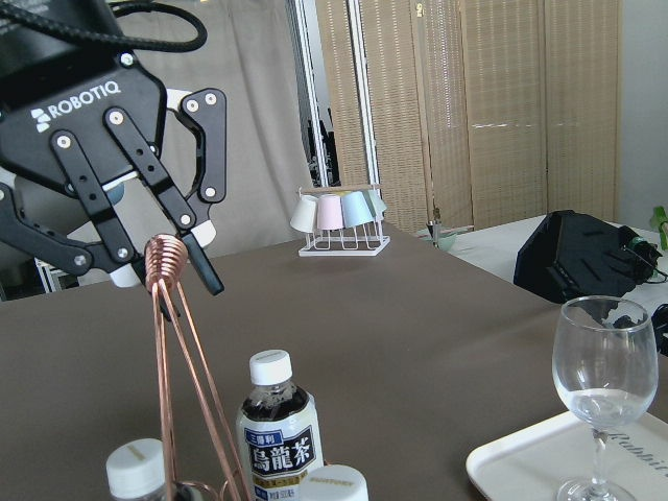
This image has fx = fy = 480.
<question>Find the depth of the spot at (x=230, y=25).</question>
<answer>Roughly 6.1 ft from the viewpoint.</answer>
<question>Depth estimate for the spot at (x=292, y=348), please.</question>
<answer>Approximately 2.7 ft.</answer>
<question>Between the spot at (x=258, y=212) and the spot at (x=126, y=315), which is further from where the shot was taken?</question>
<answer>the spot at (x=258, y=212)</answer>
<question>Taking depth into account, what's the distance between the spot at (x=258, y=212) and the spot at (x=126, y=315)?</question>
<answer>It comes to 3.3 ft.</answer>
